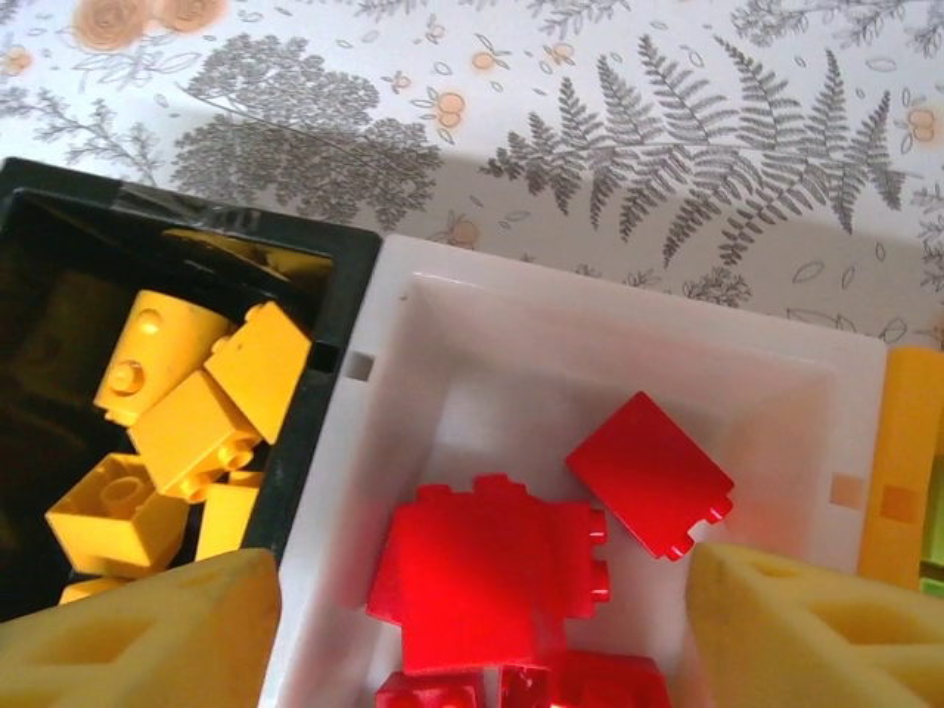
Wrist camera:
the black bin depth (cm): 18.2
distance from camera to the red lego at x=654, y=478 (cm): 16.7
